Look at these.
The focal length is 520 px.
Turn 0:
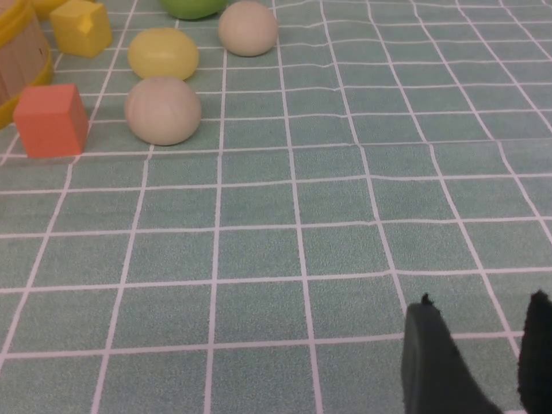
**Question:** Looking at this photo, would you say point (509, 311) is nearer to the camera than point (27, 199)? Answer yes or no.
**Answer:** Yes

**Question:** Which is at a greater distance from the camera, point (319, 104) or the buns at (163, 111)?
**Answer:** Point (319, 104)

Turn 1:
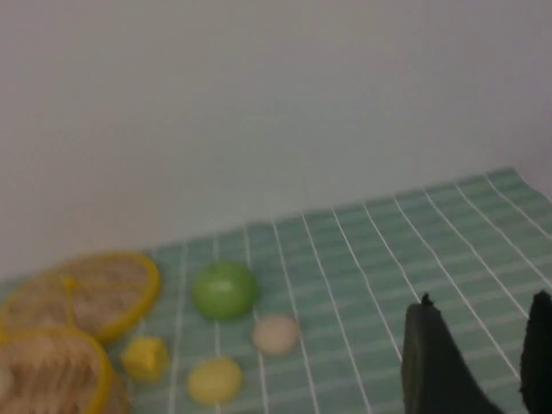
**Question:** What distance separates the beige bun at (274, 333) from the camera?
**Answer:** 0.580 m

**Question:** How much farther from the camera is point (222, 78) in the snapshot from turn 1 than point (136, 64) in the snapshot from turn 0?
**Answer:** 0.294 m

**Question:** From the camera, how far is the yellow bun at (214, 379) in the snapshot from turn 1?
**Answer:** 0.533 m

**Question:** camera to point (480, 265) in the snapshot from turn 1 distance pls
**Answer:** 0.668 m

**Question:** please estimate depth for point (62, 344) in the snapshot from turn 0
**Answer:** 0.250 m

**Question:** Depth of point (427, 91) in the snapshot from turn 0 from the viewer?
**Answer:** 0.419 m

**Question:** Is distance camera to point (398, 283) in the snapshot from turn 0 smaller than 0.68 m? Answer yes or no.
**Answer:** Yes

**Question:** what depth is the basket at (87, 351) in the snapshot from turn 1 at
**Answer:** 0.573 m

